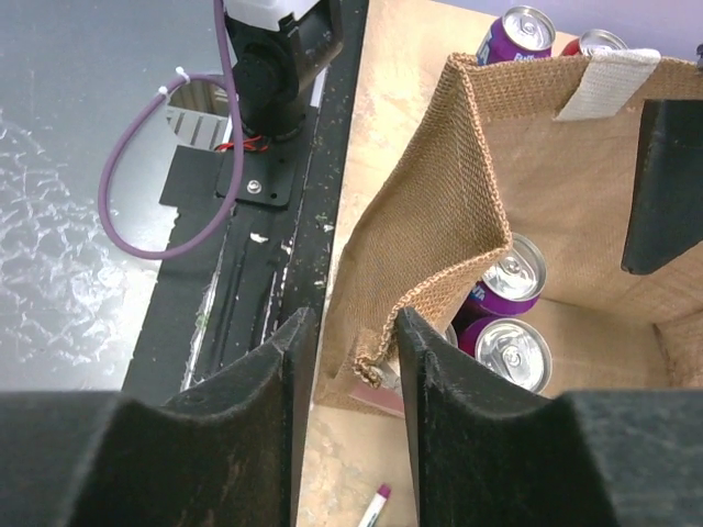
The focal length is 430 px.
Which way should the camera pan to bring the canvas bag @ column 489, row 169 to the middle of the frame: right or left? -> right
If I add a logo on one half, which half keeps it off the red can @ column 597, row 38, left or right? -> left
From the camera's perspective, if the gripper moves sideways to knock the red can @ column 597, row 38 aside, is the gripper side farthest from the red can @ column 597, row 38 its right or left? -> left
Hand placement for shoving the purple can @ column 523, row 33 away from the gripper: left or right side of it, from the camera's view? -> left
